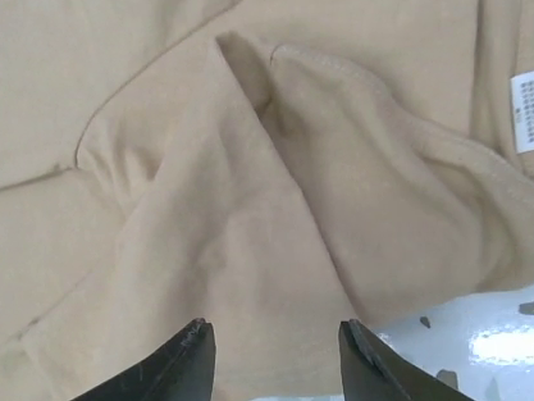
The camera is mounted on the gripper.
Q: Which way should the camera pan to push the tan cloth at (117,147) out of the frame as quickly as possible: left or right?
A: right
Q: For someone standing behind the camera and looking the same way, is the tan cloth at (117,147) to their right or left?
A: left
